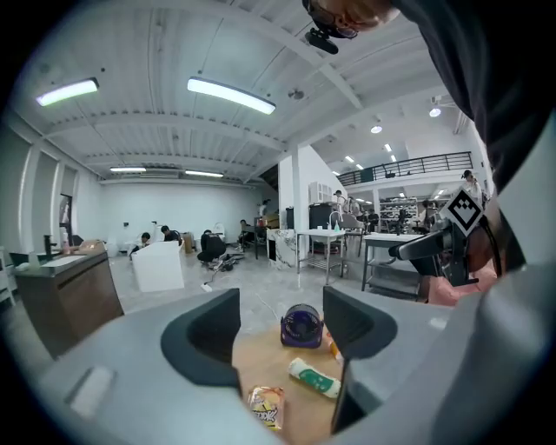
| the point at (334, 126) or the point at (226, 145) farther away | The point at (226, 145) |
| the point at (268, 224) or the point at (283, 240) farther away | The point at (268, 224) |
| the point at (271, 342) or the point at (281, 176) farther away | The point at (281, 176) |
